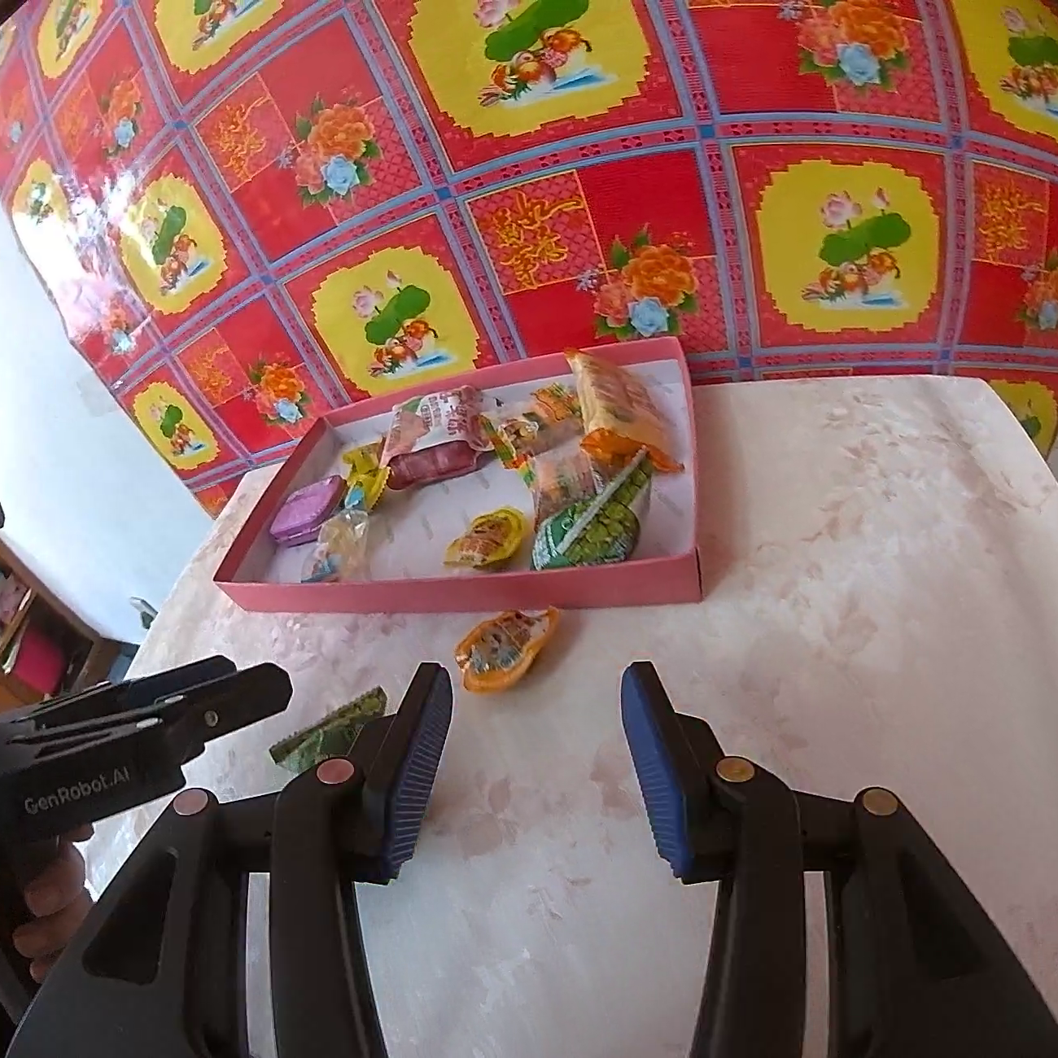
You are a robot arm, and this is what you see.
Operator: The green snack packet at (594,531): how long? (in inches) Just the number.
Robot: 2.0
Operator: What does the green snack packet at (594,531) measure across? (in inches) Just the number.
Robot: 1.0
Operator: i need the depth for the pink box at (666,574)
(in inches) Just the number.
Robot: 7.1
